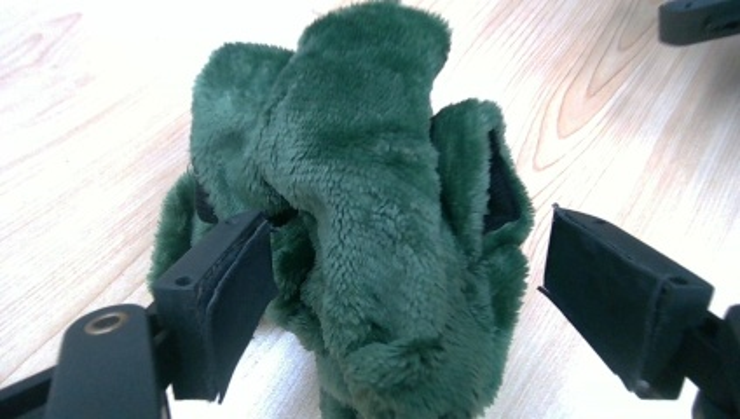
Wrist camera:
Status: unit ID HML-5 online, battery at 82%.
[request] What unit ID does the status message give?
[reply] HML-5
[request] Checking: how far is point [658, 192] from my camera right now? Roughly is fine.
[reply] 0.21 m from the camera.
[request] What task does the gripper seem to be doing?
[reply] It seems to be getting ready to grasp a soft, fuzzy item lying on the surface.
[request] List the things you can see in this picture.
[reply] A fuzzy green fabric item, two black gripper fingers, a light wood-grain surface and part of a dark object at the top right corner.
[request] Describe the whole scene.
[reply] A crumpled, fuzzy dark green item lies on a light wood-grain surface. Two black gripper fingers reach in from the left and right, one on either side of it. Part of another dark object shows at the top right corner.
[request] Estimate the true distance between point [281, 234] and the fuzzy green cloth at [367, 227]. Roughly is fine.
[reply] Somewhere around 0.03 m.
